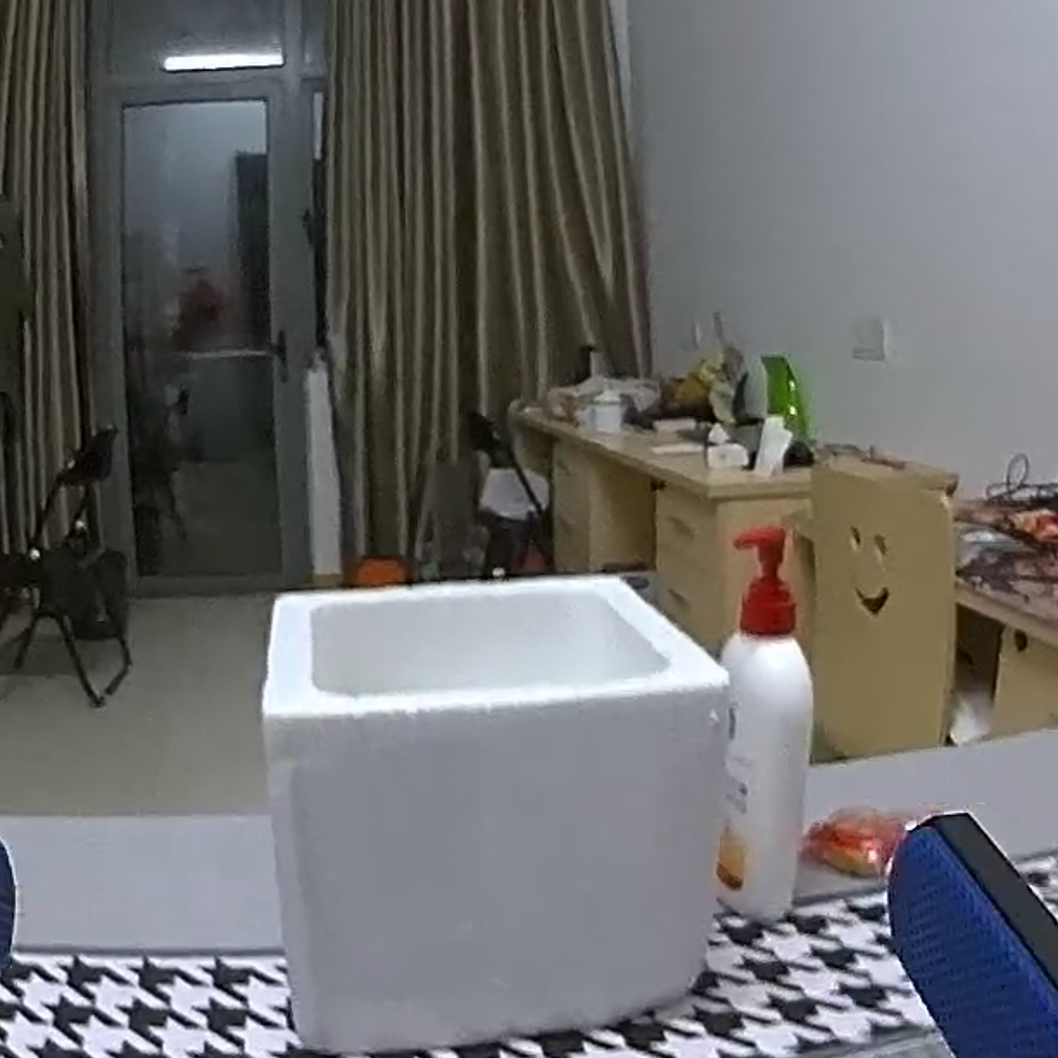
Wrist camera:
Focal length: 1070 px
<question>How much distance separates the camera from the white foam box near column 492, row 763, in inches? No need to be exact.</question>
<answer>15 inches</answer>
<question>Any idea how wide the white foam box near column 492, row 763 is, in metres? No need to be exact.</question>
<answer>0.17 metres</answer>
